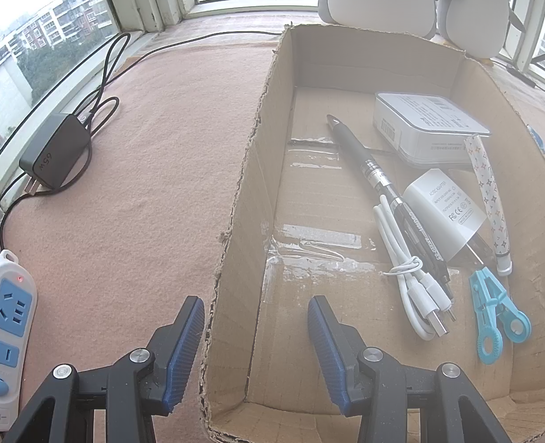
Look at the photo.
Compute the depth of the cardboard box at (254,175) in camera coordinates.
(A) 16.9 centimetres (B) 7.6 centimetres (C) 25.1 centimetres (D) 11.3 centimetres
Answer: D
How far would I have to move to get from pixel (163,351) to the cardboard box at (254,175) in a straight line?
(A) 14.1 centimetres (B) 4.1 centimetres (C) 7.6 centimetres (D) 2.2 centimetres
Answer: C
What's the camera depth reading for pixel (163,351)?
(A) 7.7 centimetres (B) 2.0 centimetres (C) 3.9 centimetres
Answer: A
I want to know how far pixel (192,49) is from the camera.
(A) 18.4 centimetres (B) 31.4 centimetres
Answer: B
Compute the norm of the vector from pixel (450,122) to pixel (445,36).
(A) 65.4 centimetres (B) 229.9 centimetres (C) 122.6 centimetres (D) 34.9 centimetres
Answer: D
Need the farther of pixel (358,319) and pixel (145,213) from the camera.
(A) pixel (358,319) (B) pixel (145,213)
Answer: B
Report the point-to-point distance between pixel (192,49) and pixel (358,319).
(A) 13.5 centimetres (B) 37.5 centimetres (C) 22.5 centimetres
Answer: B
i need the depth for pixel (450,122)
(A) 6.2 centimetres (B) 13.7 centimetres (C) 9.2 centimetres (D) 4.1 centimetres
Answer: B
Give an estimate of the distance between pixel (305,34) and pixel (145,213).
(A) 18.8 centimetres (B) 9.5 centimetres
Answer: A
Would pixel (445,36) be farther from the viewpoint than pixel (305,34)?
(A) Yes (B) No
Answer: A
